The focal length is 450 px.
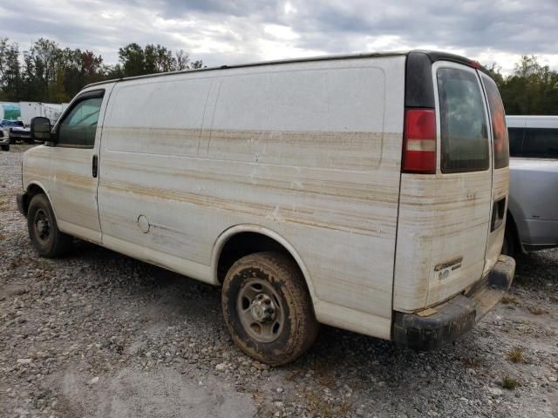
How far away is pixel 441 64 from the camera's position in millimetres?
2719

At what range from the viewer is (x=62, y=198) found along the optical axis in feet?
17.0

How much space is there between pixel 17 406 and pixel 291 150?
242 centimetres

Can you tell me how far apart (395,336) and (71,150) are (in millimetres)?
3987

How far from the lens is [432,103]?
254 cm

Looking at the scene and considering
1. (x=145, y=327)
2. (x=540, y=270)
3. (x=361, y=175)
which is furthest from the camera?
(x=540, y=270)

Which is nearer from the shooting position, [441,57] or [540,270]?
[441,57]

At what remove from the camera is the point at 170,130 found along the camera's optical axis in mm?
3838

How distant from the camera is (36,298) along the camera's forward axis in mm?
4508

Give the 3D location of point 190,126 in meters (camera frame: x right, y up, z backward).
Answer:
(-0.72, 0.67, -3.67)

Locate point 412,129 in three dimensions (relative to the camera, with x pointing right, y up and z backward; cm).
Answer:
(75, 45, -254)

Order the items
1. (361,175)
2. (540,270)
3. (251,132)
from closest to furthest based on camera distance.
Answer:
(361,175), (251,132), (540,270)

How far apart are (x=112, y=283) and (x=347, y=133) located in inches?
134

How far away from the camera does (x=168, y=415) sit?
2832 millimetres

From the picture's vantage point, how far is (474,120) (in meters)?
3.00

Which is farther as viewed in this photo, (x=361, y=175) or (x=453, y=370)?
(x=453, y=370)

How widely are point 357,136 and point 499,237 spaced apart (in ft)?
5.63

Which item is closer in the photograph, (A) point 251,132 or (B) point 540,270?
(A) point 251,132

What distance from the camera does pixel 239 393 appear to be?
306 centimetres

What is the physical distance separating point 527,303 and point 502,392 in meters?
2.07

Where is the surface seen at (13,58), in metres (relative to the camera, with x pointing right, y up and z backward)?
(-33.86, 19.18, -57.34)

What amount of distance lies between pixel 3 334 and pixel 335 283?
113 inches

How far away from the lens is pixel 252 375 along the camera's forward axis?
327 cm
